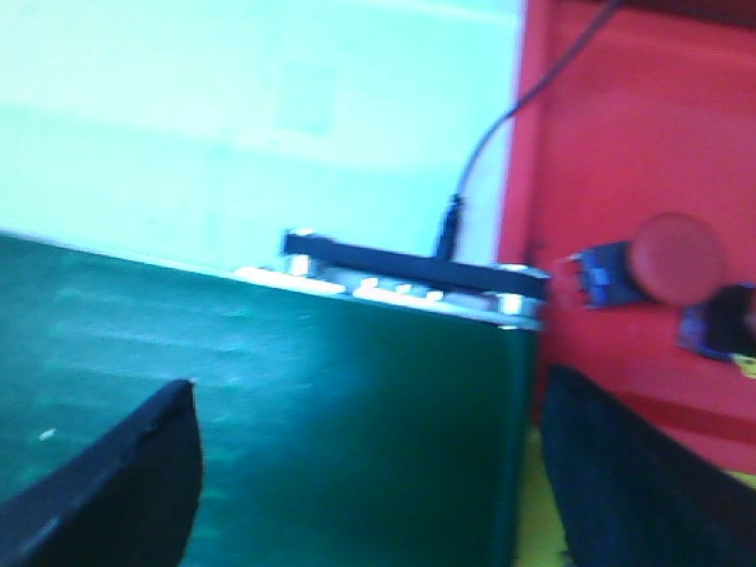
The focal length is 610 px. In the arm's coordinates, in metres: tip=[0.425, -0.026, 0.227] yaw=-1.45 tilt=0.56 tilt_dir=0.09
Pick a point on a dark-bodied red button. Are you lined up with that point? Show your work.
Dark-bodied red button: pixel (676, 254)
Spot straight below the gripper: (371, 398)
Offset right in the image ≈ 0.124 m
Offset up in the image ≈ 0.056 m
Image right, in the arm's axes = (cos(yaw), sin(yaw)) = (cos(-1.45), sin(-1.45)) = (0.121, -0.993)
Image up, in the arm's axes = (-sin(yaw), cos(yaw)) = (0.993, 0.121)
Move = offset right × image right + offset up × image up = 0.124 × (0.121, -0.993) + 0.056 × (0.993, 0.121) = (0.071, -0.116) m
New position = tip + move = (0.425, -0.026) + (0.071, -0.116) = (0.496, -0.142) m
Distance to move = √(0.071² + (-0.116)²) = 0.136 m
Lined up (within 0.02 m)? 0.136 ≥ 0.02, so no
